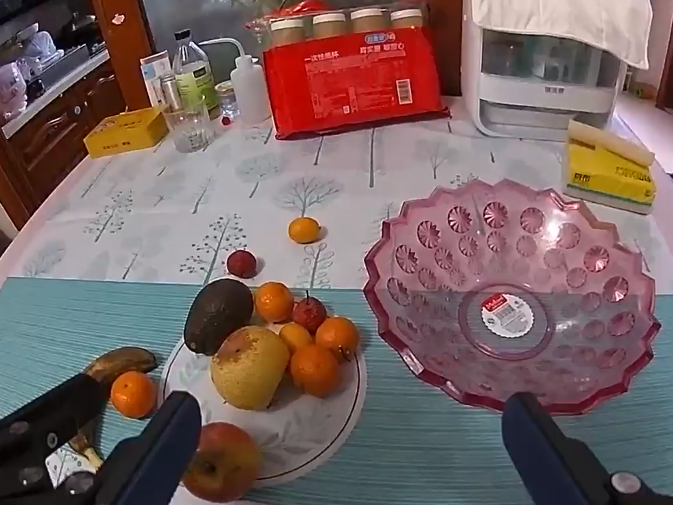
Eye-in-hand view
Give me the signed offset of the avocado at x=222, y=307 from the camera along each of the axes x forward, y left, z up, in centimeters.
(37.6, 12.0, -2.6)

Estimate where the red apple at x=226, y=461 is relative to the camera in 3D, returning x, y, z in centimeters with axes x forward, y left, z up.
(27.1, 9.0, -13.1)

